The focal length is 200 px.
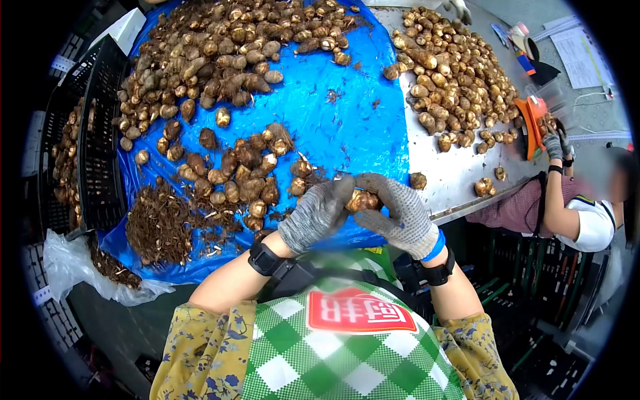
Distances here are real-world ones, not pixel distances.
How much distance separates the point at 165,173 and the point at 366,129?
0.528 m

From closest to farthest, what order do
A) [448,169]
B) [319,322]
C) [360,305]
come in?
1. [319,322]
2. [360,305]
3. [448,169]

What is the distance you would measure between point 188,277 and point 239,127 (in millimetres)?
395

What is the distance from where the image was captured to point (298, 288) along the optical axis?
0.263m

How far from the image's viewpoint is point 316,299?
23.0 cm

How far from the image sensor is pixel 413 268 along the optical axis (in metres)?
0.289

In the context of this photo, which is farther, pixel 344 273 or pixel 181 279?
pixel 181 279

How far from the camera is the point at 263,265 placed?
247 millimetres

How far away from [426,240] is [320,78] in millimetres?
441

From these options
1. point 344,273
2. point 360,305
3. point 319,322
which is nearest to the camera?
point 319,322

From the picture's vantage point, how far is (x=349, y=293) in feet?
0.816

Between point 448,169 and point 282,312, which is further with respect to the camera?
point 448,169

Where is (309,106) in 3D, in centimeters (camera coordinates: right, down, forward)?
(-4.2, -23.1, 45.0)

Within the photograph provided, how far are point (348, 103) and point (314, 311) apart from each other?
0.452 metres

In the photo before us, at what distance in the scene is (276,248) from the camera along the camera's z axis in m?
0.250

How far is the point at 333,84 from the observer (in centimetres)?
45.1

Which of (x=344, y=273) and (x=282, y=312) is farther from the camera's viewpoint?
(x=344, y=273)

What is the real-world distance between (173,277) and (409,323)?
549mm

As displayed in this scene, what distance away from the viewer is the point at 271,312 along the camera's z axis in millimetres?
203

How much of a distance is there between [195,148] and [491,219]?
42.23 inches

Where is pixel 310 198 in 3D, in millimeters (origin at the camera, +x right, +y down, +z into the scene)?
(-22, -6, 258)

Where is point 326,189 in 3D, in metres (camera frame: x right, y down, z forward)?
(-0.001, -0.017, 0.263)

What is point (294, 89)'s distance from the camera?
441mm
